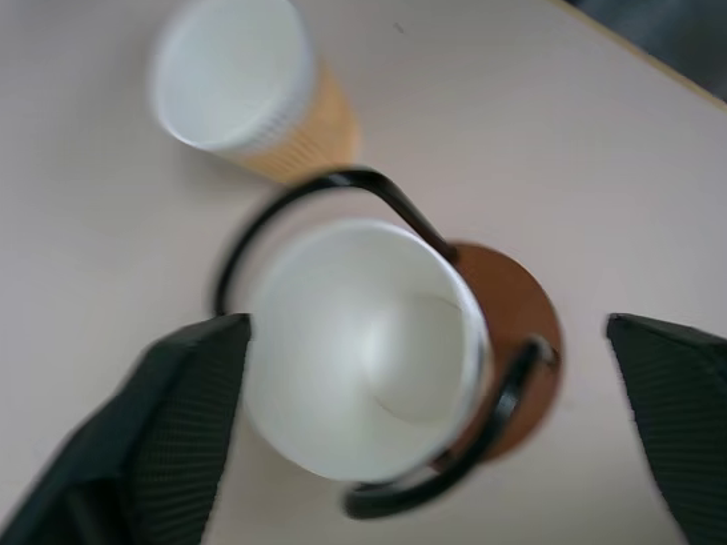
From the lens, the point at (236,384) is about 0.094 m away.
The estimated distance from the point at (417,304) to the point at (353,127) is 0.112 m.
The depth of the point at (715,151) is 0.229 m.
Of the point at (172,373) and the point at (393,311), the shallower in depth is the point at (172,373).
